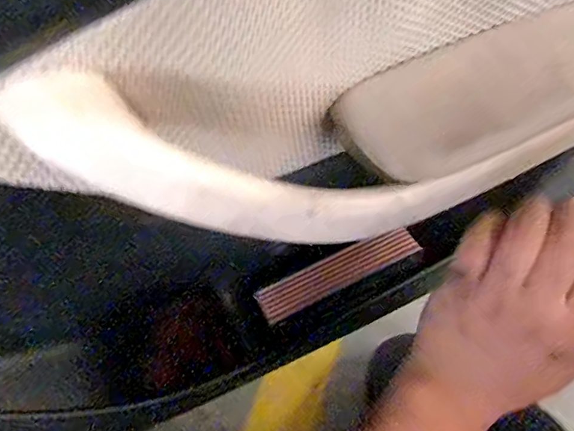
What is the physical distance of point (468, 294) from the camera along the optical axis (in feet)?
0.875

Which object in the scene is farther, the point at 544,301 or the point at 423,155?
the point at 423,155

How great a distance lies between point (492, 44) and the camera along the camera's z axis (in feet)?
1.054

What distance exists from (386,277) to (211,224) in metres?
0.282

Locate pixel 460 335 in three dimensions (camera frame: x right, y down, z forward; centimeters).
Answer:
(10.2, 7.0, 27.4)

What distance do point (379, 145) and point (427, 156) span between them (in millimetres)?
32

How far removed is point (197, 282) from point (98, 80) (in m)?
0.283

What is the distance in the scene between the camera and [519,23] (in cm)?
32.3

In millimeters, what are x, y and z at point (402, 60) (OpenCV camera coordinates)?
(78, -105, 314)

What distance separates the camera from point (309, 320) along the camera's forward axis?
493mm

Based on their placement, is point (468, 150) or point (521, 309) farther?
point (468, 150)

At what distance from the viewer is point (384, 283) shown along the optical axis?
19.32 inches

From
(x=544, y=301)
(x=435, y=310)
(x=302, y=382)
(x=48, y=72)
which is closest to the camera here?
(x=48, y=72)

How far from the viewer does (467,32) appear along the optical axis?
32.0 centimetres

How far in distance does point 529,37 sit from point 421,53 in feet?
0.251

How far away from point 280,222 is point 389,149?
88mm

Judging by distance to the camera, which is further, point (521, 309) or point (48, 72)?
point (521, 309)

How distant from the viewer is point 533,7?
12.69 inches

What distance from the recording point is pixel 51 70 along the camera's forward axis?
197 millimetres

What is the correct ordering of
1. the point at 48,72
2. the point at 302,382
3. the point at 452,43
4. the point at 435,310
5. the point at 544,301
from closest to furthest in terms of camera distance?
the point at 48,72 < the point at 544,301 < the point at 435,310 < the point at 452,43 < the point at 302,382

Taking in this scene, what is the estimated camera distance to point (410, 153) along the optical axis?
299 millimetres

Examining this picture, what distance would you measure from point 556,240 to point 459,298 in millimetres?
60

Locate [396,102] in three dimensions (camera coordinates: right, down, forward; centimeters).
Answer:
(7.2, -7.5, 30.6)
